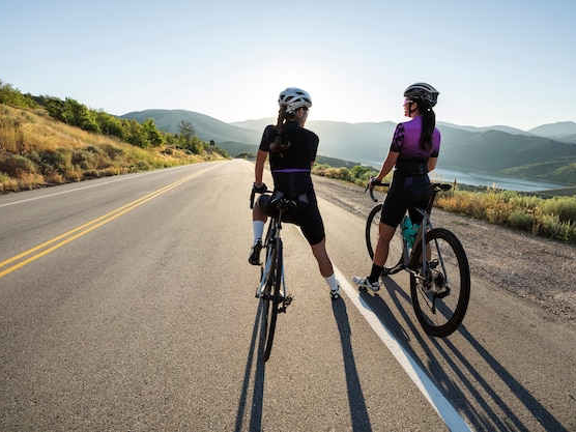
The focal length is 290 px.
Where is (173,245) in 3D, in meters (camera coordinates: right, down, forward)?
(-2.13, 0.54, 5.56)

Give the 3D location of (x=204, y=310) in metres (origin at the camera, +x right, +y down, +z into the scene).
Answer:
(-0.93, 1.05, 3.31)

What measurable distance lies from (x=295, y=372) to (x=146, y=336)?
1498 mm

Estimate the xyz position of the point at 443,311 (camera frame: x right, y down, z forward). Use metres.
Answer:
(1.71, 1.05, 3.17)

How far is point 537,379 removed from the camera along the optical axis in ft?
7.56

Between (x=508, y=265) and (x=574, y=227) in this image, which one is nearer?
(x=508, y=265)

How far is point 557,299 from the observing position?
363cm

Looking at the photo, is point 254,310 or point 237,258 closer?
point 254,310

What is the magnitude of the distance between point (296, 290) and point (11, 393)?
2678 mm

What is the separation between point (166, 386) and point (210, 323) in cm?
85

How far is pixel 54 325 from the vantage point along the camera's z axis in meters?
3.02

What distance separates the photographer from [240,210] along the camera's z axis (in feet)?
28.7

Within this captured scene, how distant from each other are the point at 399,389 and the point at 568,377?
1.45m

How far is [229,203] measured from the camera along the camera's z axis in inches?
392

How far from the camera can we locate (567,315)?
3277 millimetres

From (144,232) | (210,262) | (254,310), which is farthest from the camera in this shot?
(144,232)

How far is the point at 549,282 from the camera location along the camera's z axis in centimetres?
412

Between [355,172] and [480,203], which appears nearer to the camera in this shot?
[480,203]

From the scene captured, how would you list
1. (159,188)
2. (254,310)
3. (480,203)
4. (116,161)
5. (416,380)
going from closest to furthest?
(416,380)
(254,310)
(480,203)
(159,188)
(116,161)

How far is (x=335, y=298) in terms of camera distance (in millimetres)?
3536

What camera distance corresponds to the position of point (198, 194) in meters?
12.1

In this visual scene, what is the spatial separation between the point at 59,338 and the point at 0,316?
0.92m

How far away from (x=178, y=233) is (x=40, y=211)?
15.4ft
